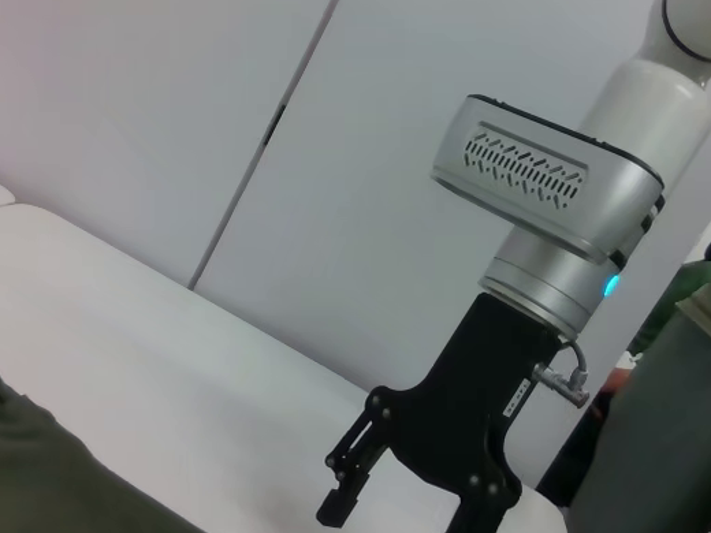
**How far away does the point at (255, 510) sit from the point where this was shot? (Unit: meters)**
0.514

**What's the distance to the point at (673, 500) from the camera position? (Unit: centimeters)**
108.1

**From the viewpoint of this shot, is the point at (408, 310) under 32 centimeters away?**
No

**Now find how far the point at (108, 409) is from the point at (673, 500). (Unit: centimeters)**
81.0

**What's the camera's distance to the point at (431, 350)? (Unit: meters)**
0.790

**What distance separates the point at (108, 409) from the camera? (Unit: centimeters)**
53.5

